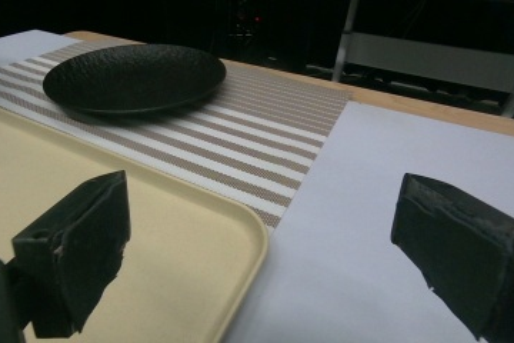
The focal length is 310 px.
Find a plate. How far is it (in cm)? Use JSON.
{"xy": [140, 77], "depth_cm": 38.8}
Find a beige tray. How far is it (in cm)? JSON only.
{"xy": [2, 175], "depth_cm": 24.6}
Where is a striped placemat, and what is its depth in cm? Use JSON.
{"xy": [237, 143], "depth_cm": 29.4}
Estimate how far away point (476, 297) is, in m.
0.064
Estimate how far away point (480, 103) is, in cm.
169.3
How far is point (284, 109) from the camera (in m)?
0.350
